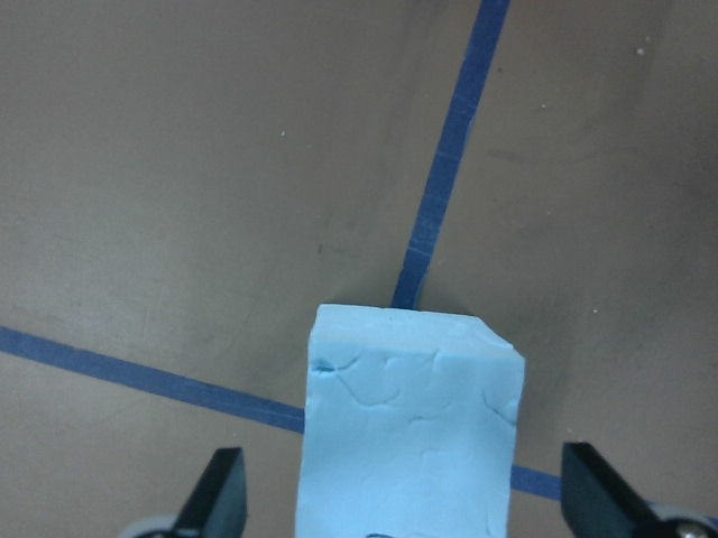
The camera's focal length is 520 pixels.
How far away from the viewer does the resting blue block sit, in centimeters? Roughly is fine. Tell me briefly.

14 centimeters or so.

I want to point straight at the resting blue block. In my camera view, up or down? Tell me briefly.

In the picture, up.

